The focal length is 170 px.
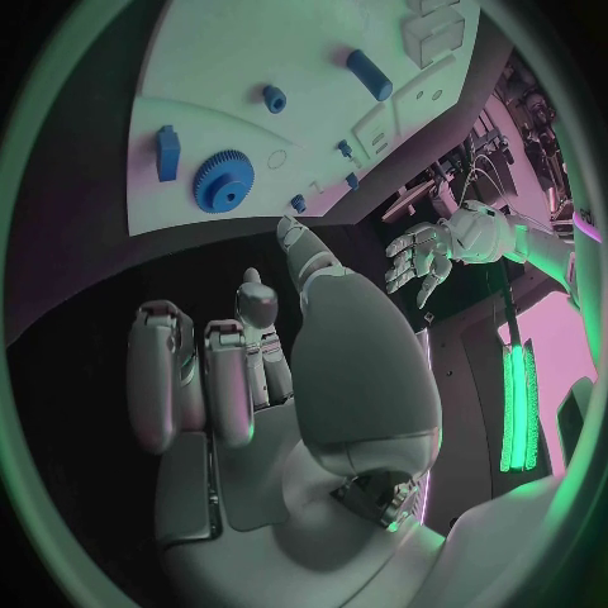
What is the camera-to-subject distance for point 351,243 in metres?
1.463

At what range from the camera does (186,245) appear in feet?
0.648

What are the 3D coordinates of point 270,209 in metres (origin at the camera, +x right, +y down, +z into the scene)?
(-0.045, -0.118, 0.250)

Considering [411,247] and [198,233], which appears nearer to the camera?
[198,233]

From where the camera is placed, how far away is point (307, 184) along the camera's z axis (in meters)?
0.244

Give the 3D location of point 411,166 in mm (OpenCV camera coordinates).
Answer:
(356, -351, 410)

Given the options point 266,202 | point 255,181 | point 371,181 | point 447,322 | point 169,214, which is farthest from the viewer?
point 447,322

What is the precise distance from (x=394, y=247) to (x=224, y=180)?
29.0 cm

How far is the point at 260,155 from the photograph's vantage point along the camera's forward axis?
0.145m

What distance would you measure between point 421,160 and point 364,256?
1.272 m

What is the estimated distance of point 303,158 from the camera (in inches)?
7.31

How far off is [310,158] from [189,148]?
15.1 centimetres

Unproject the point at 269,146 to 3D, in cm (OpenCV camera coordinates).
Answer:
(-3.0, -12.5, 14.1)

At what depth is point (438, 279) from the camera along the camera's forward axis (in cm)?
26.5

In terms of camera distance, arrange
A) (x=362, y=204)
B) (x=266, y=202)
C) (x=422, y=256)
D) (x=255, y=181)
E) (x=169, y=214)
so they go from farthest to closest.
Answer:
1. (x=362, y=204)
2. (x=422, y=256)
3. (x=266, y=202)
4. (x=255, y=181)
5. (x=169, y=214)

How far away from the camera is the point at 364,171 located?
0.301 metres

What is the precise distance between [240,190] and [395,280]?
28.8 cm

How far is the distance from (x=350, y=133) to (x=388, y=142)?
10.3 cm

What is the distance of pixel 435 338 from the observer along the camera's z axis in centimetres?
214.2

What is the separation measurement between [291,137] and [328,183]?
15.6 cm

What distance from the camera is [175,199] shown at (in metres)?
0.124

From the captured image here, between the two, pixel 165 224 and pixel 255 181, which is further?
pixel 255 181

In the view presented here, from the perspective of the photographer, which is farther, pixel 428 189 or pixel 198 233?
pixel 428 189
